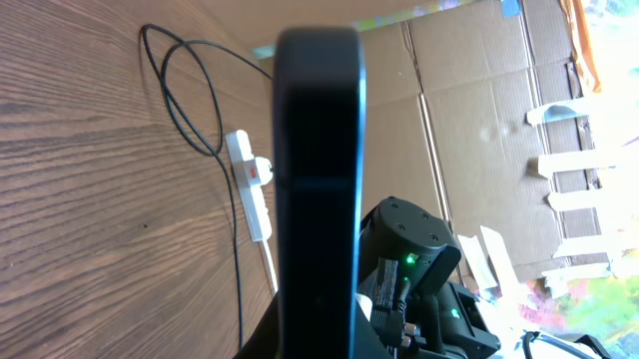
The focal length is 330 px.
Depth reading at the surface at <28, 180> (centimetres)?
21.9
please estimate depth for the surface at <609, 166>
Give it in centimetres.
87.6
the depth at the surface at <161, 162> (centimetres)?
37.5
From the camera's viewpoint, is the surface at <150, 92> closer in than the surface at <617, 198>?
yes
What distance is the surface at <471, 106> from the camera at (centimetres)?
90.4
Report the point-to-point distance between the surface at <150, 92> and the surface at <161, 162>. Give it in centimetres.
8.6
